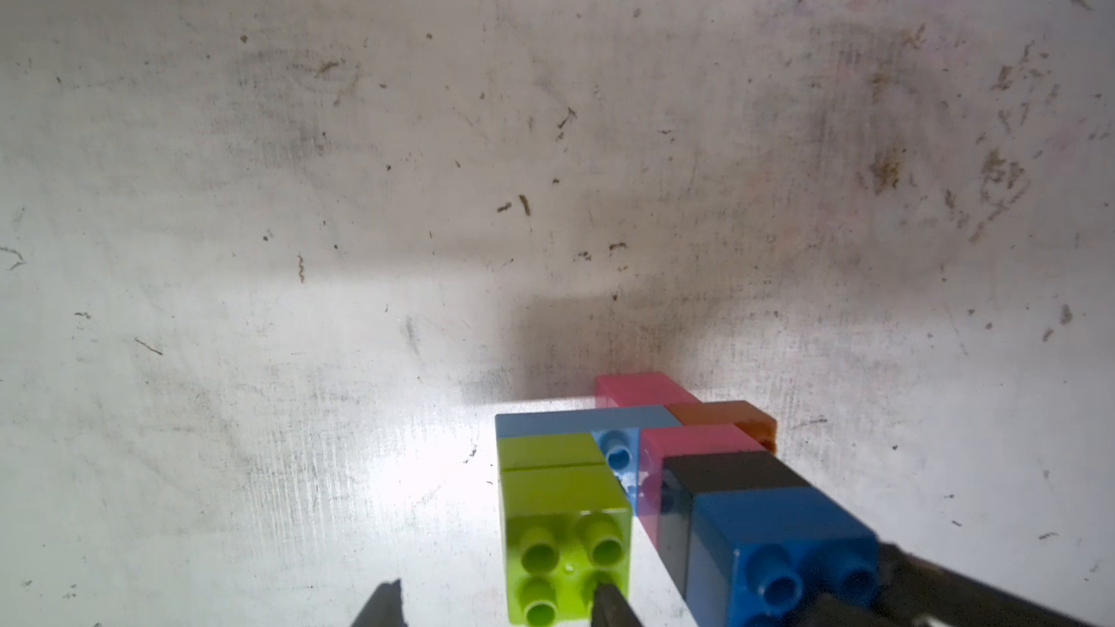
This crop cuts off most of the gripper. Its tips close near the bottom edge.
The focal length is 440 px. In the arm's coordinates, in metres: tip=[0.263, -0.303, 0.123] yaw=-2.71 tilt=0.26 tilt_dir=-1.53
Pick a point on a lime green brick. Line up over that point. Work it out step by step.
Lime green brick: pixel (563, 508)
Where the gripper would land: (491, 554)
Offset right in the image ≈ 0.019 m
Offset up in the image ≈ 0.010 m
Image right, in the arm's axes = (cos(yaw), sin(yaw)) = (cos(-2.71), sin(-2.71)) = (-0.908, -0.418)
Image up, in the arm's axes = (-sin(yaw), cos(yaw)) = (0.418, -0.908)
Move = offset right × image right + offset up × image up = 0.019 × (-0.908, -0.418) + 0.010 × (0.418, -0.908) = (-0.013, -0.017) m
Goal = tip + move = (0.263, -0.303) + (-0.013, -0.017) = (0.250, -0.320) m
Distance to move = √((-0.013)² + (-0.017)²) = 0.021 m
Already lined up (within 0.02 m)? 0.021 ≥ 0.02, so no
